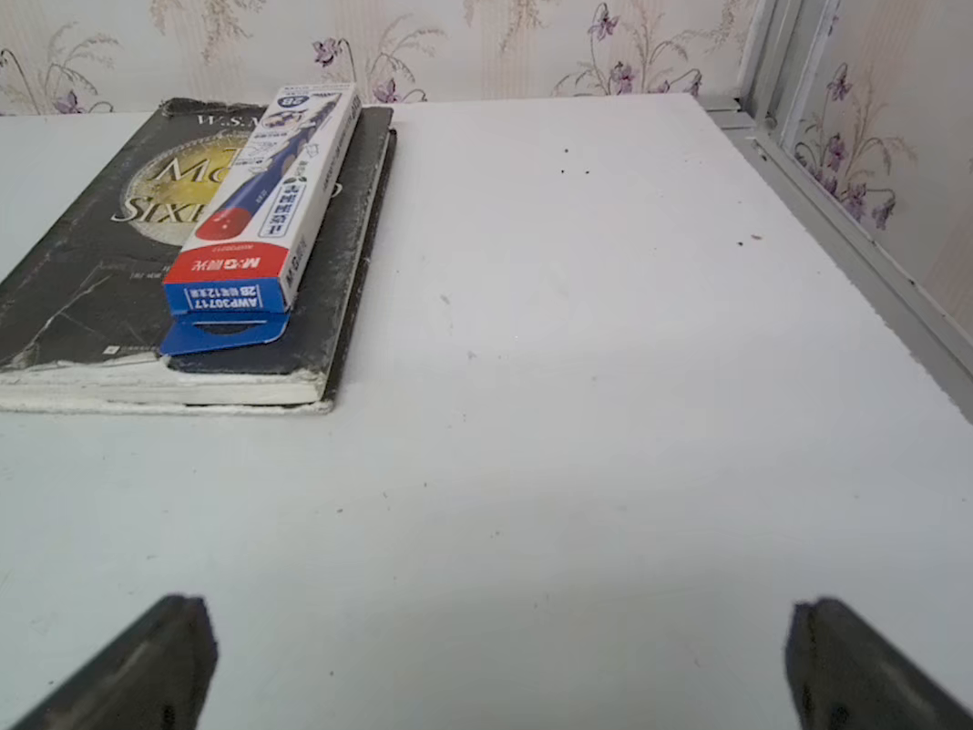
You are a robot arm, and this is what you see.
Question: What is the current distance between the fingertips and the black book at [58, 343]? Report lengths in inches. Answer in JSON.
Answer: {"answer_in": 8.8}

